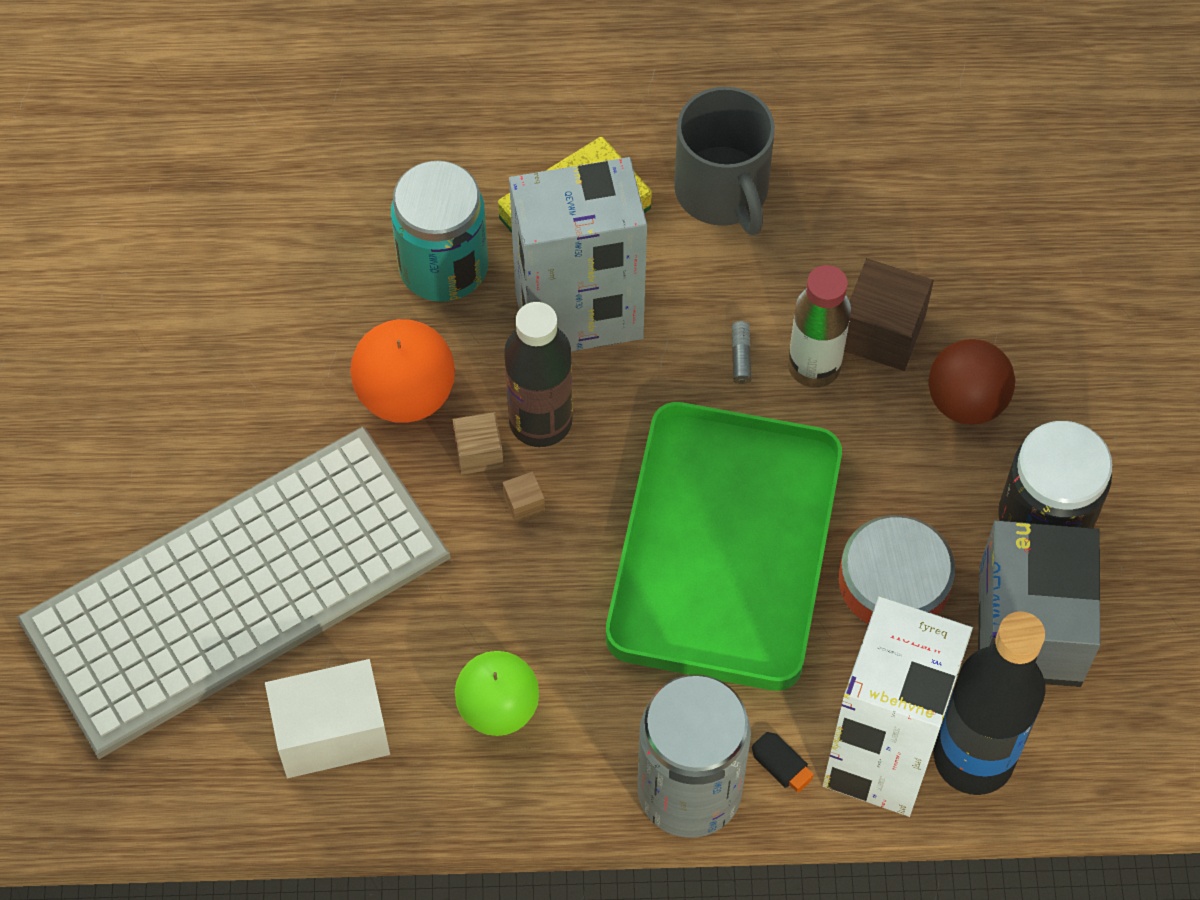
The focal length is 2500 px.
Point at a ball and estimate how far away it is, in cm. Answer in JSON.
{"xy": [971, 381], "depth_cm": 190.7}
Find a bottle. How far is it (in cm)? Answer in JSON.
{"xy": [538, 377], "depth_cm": 185.3}
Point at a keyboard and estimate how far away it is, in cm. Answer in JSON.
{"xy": [231, 590], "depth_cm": 187.6}
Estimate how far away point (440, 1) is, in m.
2.149
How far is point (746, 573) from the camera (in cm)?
189.8
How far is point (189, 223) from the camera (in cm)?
204.5
